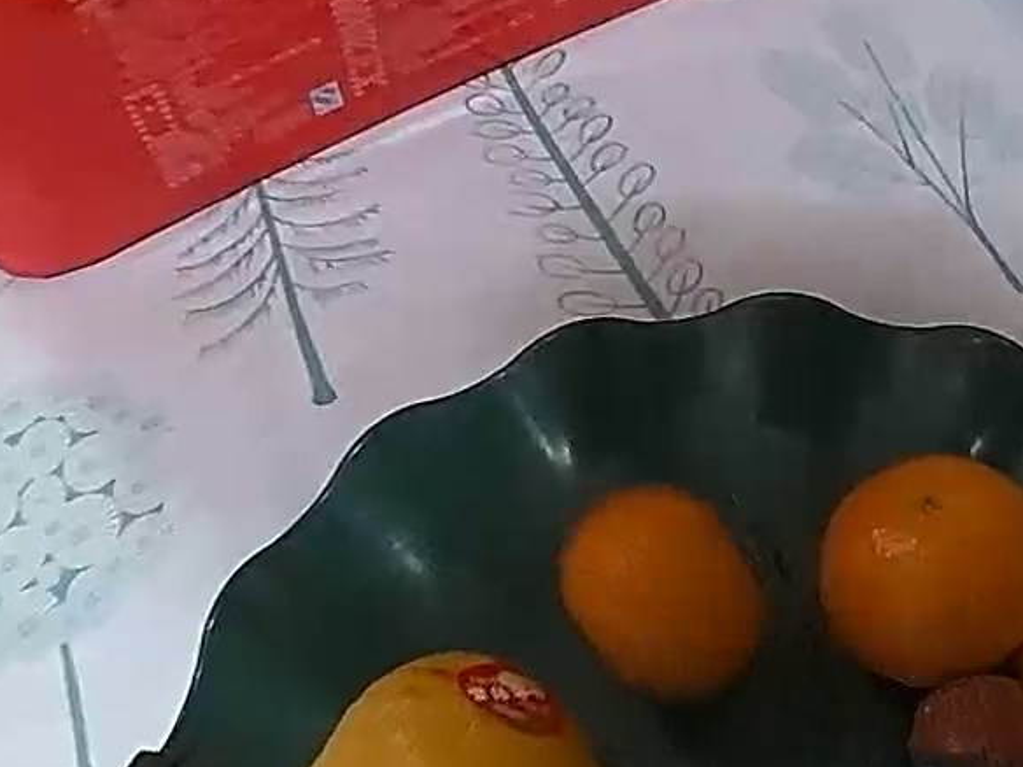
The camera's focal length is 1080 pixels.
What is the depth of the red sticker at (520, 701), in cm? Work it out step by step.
Real span ~ 1.9 cm
Endpoints: (462, 670), (561, 723)
Apparent span = sqrt((561 - 462)**2 + (723 - 670)**2) = 112 px
Depth = focal length * real span / apparent span = 1080 * 1.9 / 112 = 18.3 cm
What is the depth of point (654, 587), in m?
0.188
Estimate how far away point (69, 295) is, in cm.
29.8
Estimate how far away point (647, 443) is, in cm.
23.3
